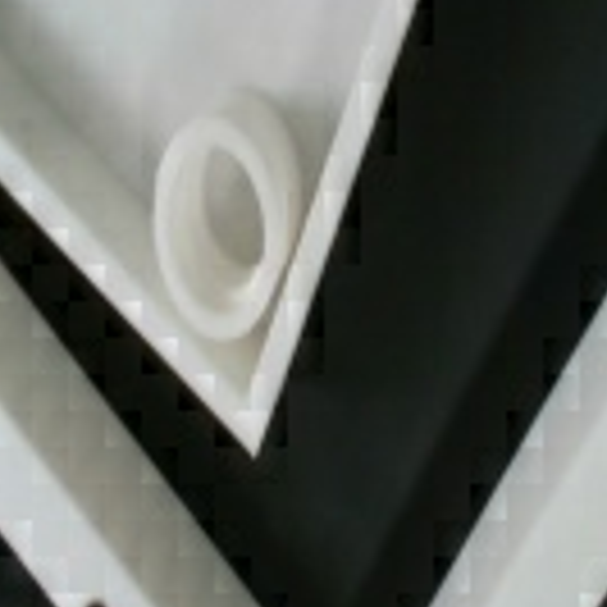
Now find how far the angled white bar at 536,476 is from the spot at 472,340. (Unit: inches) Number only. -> 1.1
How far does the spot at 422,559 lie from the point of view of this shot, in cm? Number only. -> 21.7
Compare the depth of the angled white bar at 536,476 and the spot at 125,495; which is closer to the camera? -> angled white bar at 536,476
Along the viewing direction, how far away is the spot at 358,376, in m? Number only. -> 0.210
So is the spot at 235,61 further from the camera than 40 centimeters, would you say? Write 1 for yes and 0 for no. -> 0
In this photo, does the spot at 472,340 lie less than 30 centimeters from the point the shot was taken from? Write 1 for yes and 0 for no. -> 1
